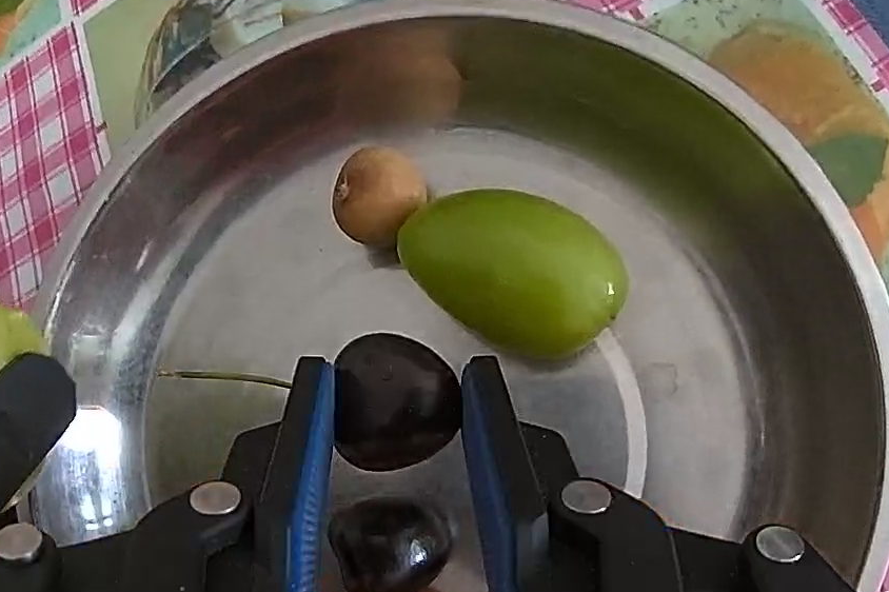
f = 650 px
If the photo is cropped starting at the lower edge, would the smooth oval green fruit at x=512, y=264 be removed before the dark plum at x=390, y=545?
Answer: no
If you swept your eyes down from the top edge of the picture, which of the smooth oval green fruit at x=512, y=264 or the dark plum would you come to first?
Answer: the smooth oval green fruit
